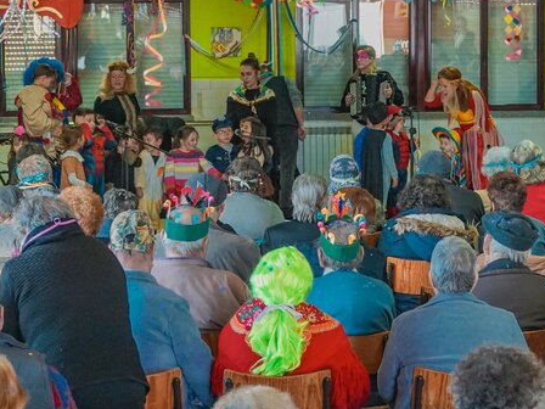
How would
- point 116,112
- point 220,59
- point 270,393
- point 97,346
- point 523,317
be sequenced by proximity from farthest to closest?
point 220,59
point 116,112
point 523,317
point 97,346
point 270,393

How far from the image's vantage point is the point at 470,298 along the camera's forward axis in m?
4.55

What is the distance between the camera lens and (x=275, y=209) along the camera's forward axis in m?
7.04

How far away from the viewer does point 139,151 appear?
11.7 meters

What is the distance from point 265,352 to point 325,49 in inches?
401

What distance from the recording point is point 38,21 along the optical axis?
1435cm

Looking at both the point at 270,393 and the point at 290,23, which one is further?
the point at 290,23

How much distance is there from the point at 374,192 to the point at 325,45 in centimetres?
316

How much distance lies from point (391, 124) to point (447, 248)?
23.1 ft

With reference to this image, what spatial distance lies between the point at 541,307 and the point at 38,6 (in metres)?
9.60

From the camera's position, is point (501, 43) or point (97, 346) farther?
point (501, 43)

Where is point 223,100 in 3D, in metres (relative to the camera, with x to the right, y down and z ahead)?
(-0.51, -1.09, 14.45)

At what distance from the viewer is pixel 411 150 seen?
11.9m

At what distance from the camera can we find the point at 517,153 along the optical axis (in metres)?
8.27

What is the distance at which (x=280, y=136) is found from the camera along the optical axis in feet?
41.1

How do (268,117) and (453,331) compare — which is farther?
(268,117)

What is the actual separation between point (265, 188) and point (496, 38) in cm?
663

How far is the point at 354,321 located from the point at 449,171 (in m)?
3.59

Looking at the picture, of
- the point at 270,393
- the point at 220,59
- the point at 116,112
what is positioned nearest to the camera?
the point at 270,393

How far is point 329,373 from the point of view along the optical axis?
439 centimetres

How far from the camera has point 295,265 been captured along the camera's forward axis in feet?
14.5

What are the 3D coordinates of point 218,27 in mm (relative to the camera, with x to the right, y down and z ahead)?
(-562, -1837, 14320)

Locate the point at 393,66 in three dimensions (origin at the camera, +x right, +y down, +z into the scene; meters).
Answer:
(1.28, -1.46, 14.60)
